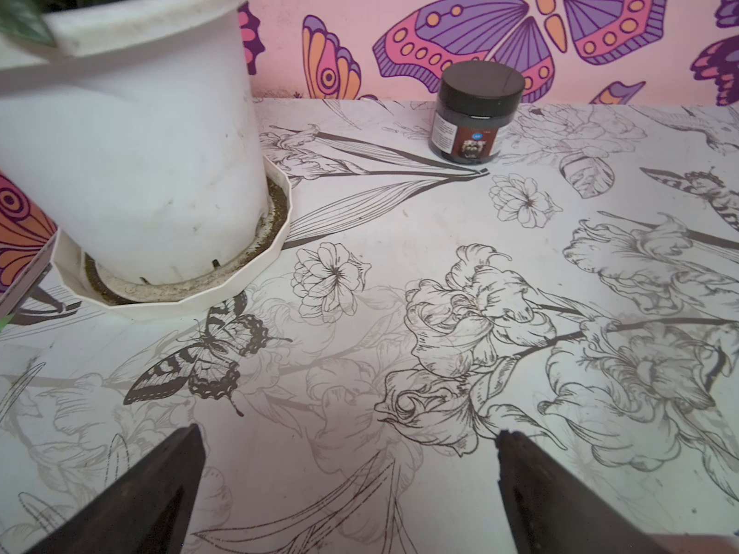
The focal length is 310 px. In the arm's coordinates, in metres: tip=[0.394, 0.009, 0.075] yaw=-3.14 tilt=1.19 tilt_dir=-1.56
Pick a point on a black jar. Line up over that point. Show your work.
Black jar: at (473, 114)
Where the gripper would land: (353, 487)
Offset right in the picture ≈ 0.101 m
Offset up in the picture ≈ 0.240 m
Picture right, in the arm's axes = (cos(yaw), sin(yaw)) = (cos(-3.14), sin(-3.14)) = (-1.000, -0.002)
Picture up, in the arm's axes = (-sin(yaw), cos(yaw)) = (0.002, -1.000)
Move = offset right × picture right + offset up × picture up = 0.101 × (-1.000, -0.002) + 0.240 × (0.002, -1.000) = (-0.101, -0.240) m
Target = tip + move = (0.394, 0.009) + (-0.101, -0.240) = (0.293, -0.231) m
Distance to move = √((-0.101)² + (-0.240)²) = 0.260 m
Lined up before moving (within 0.02 m)? 0.260 ≥ 0.02, so no
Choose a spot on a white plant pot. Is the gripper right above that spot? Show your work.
White plant pot: at (112, 144)
Where the gripper would land: (353, 487)
Offset right in the picture ≈ -0.104 m
Offset up in the picture ≈ 0.103 m
Picture right, in the arm's axes = (cos(yaw), sin(yaw)) = (cos(-3.14), sin(-3.14)) = (-1.000, -0.002)
Picture up, in the arm's axes = (-sin(yaw), cos(yaw)) = (0.002, -1.000)
Move = offset right × picture right + offset up × picture up = -0.104 × (-1.000, -0.002) + 0.103 × (0.002, -1.000) = (0.104, -0.103) m
Target = tip + move = (0.394, 0.009) + (0.104, -0.103) = (0.498, -0.094) m
Distance to move = √(0.104² + (-0.103)²) = 0.146 m
Lined up (within 0.02 m)? 0.146 ≥ 0.02, so no
